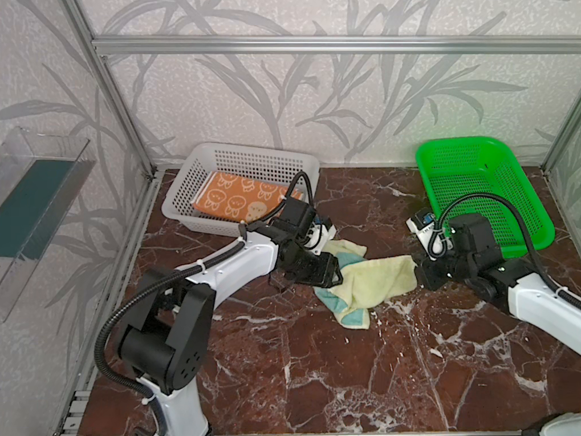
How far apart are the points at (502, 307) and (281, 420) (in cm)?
47.3
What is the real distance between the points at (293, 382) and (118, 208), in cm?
67.0
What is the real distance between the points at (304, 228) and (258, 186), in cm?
39.8
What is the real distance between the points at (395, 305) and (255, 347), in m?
0.33
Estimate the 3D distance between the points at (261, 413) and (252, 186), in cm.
56.4
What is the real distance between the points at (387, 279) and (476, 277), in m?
0.28
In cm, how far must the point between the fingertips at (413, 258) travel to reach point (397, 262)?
3.7
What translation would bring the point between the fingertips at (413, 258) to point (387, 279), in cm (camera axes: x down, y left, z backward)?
5.0, 5.2, -2.9
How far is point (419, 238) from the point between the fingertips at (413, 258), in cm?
10.7
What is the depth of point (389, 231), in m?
1.10
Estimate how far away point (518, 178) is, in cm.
110.4
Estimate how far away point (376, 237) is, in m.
1.09
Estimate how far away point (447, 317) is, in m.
0.95
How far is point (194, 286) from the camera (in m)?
0.52
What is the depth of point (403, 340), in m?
0.91
